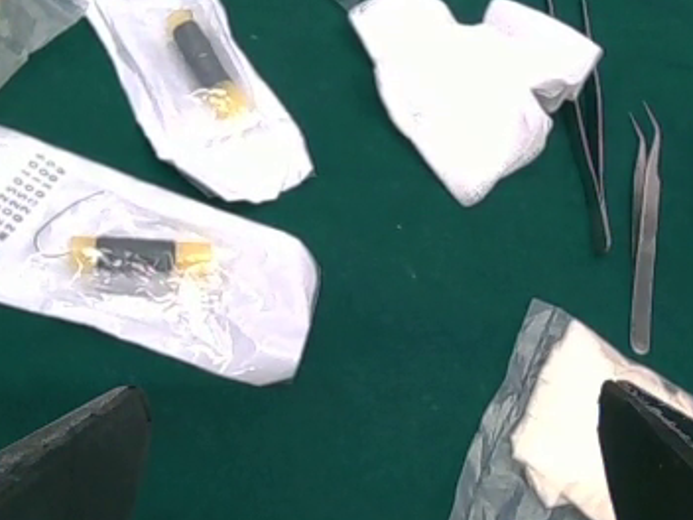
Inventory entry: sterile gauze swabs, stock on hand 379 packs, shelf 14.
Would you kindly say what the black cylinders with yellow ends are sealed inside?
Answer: They are sealed inside white pouches with clear plastic fronts.
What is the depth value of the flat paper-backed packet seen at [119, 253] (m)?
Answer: around 0.248 metres
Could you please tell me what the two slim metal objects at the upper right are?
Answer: Pairs of tweezers
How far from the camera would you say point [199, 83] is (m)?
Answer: around 0.281 metres
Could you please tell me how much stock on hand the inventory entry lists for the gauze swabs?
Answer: 379 packs
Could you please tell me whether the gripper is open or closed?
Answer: It is open
